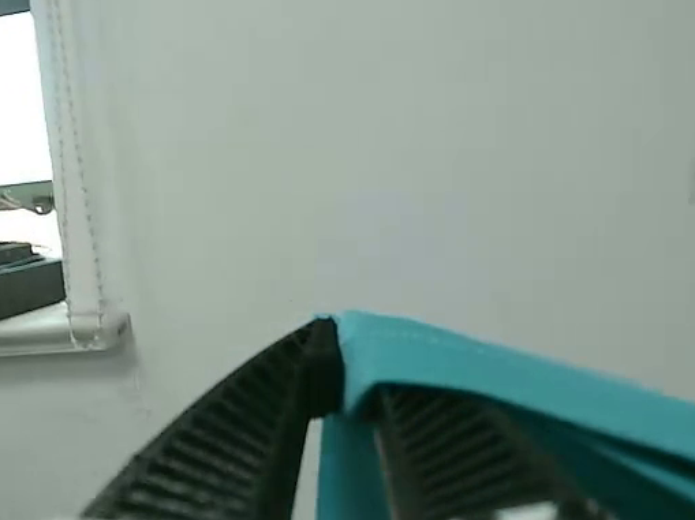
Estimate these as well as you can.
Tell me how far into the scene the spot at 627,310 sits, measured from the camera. 51.1 cm
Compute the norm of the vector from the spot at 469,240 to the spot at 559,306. 9.5 cm
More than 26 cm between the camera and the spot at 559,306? yes
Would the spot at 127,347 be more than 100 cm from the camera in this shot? no
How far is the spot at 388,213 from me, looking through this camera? 53.6 cm
